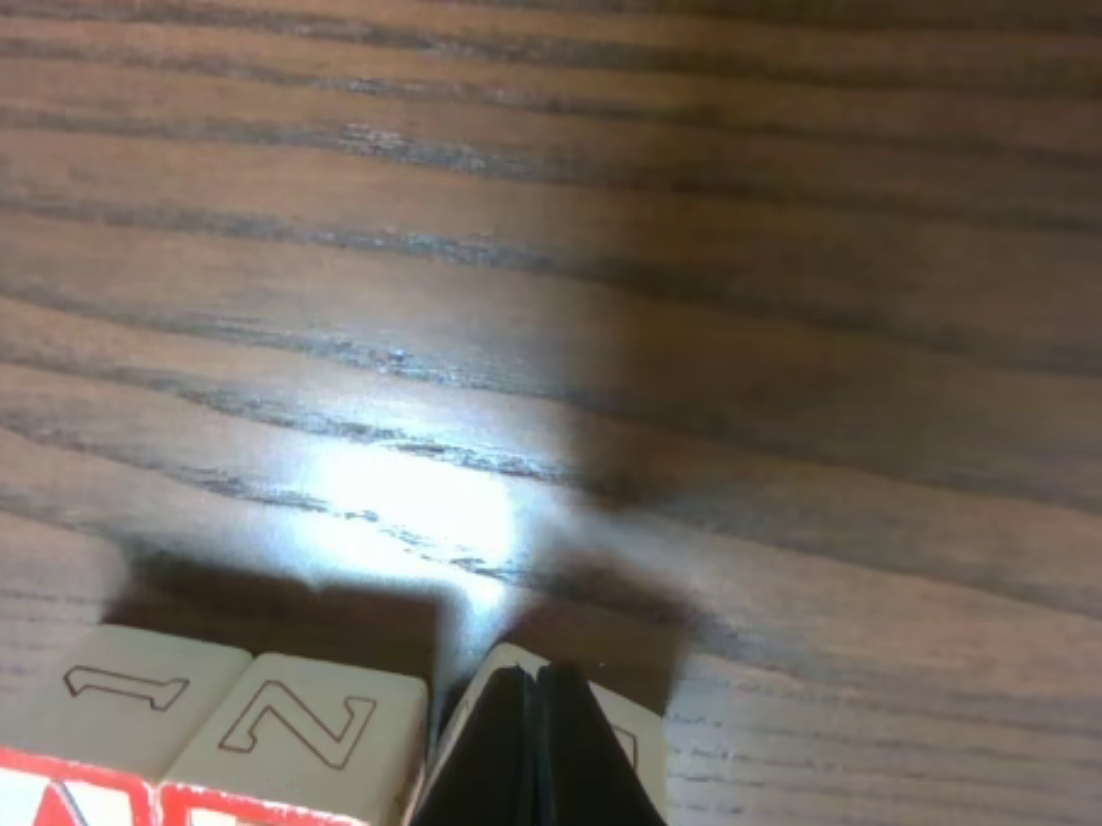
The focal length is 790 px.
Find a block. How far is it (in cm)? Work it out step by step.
Location: (285, 790)
Endpoints: (175, 764), (418, 764)
Size in pixels = 418 - 175 = 243 px
Physical size: about 3.4 cm
Distance from the camera = focal length * physical size / size in pixels = 790 * 3.4 / 243 = 11.1 cm
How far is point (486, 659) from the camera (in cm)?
12.8
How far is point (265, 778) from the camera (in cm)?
10.8
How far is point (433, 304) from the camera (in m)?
0.110
